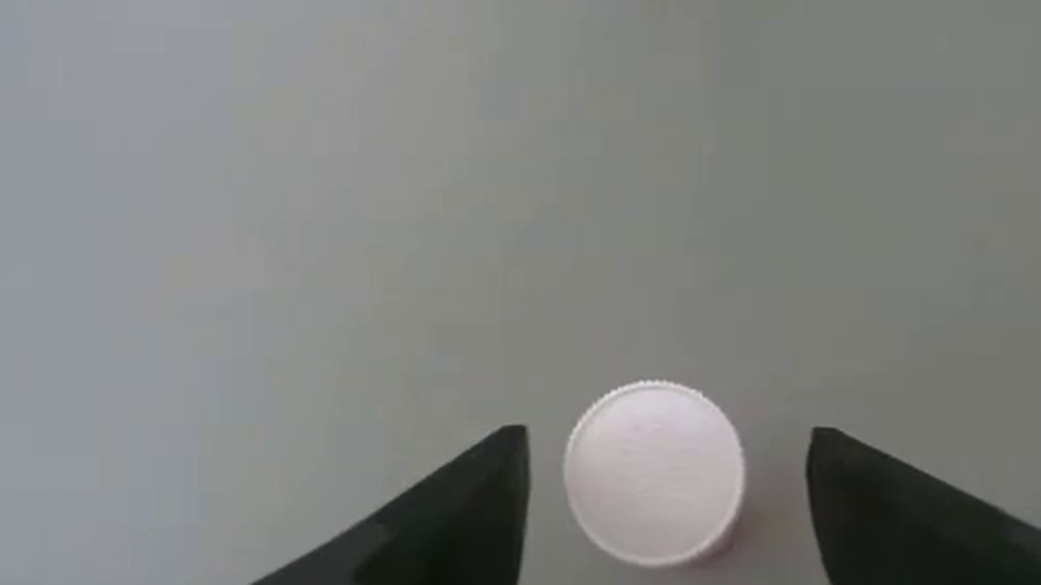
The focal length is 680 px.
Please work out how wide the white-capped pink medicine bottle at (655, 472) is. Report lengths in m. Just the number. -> 0.026
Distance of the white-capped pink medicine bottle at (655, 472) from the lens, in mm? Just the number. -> 97
